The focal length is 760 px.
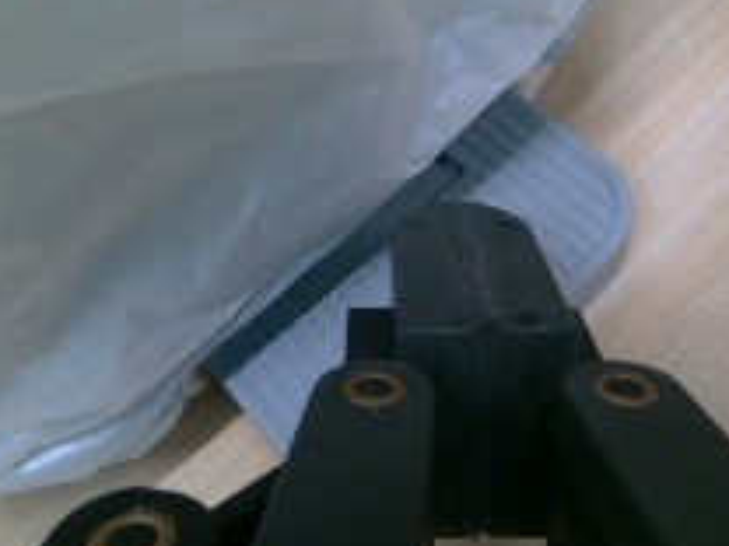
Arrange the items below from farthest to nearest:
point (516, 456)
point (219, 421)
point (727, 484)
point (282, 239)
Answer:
point (219, 421) > point (282, 239) > point (516, 456) > point (727, 484)

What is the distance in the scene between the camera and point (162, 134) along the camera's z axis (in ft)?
0.265

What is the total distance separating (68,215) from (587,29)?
0.110m

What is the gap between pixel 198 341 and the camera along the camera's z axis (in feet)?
0.361

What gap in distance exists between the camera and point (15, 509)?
137 millimetres

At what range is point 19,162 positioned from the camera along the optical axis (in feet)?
0.245

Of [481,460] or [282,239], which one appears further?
[282,239]

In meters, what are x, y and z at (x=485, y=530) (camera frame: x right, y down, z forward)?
(0.012, 0.026, 0.078)

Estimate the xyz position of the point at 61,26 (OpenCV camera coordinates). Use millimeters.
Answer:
(-26, -21, 64)

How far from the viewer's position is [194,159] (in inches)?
3.36

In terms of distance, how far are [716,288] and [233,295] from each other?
72 millimetres

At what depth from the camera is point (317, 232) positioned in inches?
4.13

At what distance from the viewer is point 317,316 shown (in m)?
0.121

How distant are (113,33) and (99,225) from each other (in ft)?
0.085

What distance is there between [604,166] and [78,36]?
82 millimetres

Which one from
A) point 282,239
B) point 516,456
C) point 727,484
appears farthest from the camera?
point 282,239

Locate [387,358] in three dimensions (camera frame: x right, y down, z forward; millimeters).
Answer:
(2, 8, 76)

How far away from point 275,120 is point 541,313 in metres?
0.038

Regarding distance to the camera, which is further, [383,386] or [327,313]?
[327,313]

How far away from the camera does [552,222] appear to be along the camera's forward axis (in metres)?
0.117

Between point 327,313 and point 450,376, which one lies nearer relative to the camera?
point 450,376

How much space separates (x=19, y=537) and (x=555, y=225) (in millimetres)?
105

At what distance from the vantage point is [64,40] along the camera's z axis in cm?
6.5
